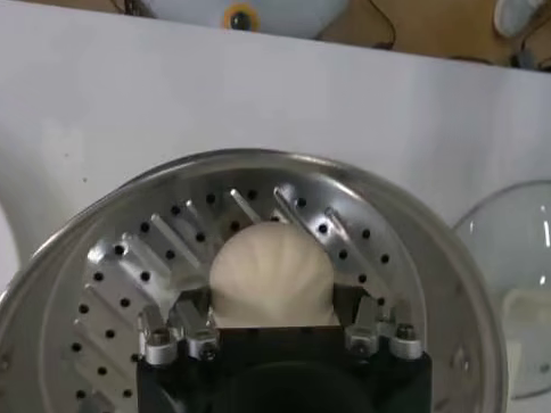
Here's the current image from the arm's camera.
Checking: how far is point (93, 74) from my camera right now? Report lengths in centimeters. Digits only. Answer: 35.9
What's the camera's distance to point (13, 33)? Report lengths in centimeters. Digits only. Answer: 34.1
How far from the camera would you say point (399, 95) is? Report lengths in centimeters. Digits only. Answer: 41.7
